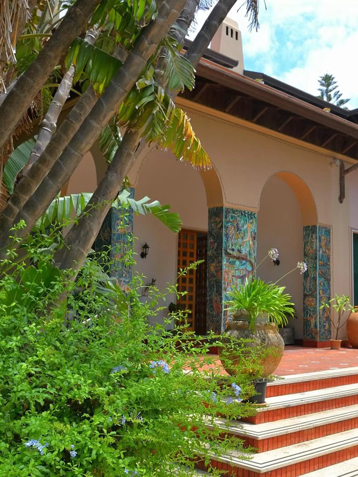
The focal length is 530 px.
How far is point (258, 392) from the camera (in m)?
5.03
